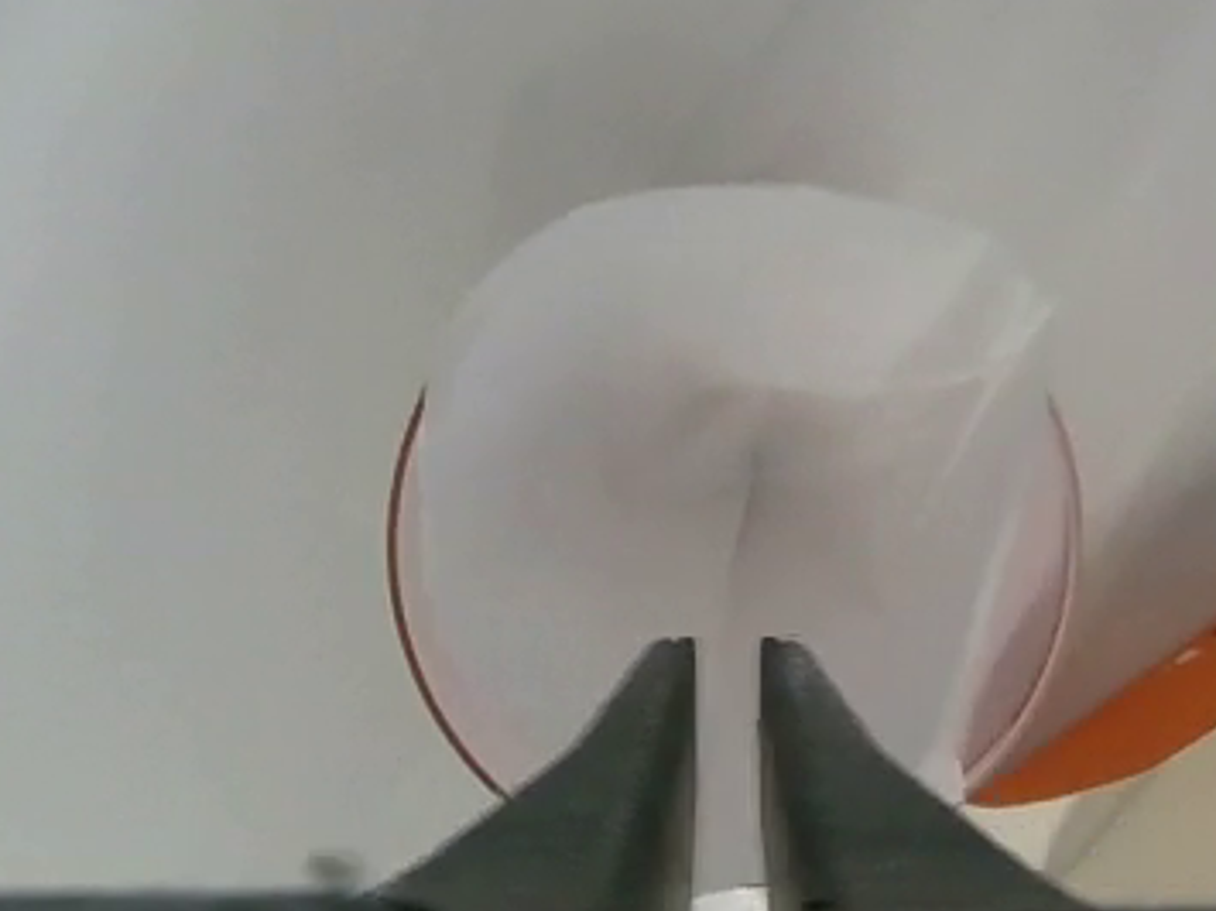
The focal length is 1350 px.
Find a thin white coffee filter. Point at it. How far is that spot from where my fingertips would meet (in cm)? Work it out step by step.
Where the fingertips would meet: at (723, 660), depth: about 14.9 cm
Thin white coffee filter: at (731, 416), depth: about 22.4 cm
Ahead = object depth - fingertip depth = 22.4 - 14.9 = 7.5 cm
Right of the fingertips: about 0.1 cm
Down from the fingertips: about -3.2 cm
Straight-line distance = sqrt(ahead^2 + right^2 + down^2) = sqrt(7.5^2 + 0.1^2 + (-3.2)^2) = 8.2 cm
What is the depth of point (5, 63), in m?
0.405
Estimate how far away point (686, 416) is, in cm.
22.3
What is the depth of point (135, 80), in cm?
40.9
